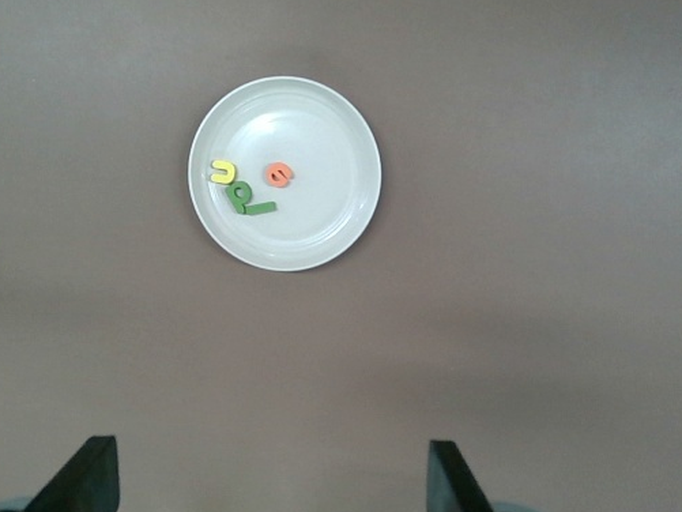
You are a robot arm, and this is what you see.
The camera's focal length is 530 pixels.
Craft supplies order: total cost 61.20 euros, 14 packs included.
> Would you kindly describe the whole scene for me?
A pale round plate rests on a plain brownish-grey surface, with a few small yellow, green and orange pieces shaped like letters on it. Two dark gripper fingers reach in from the bottom edge, and the rest of the surface is empty.
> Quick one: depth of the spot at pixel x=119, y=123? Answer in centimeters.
54.8 cm
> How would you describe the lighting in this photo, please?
Somewhat dim, with soft reflections.
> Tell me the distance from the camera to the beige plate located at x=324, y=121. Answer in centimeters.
54.8 cm
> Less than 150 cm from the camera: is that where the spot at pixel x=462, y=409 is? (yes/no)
yes
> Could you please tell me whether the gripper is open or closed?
It appears to be open.
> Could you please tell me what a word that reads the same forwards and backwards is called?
A word that reads the same forwards and backwards is called a palindrome.
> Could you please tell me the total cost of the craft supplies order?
The total cost of the craft supplies order is 61.20 euros.
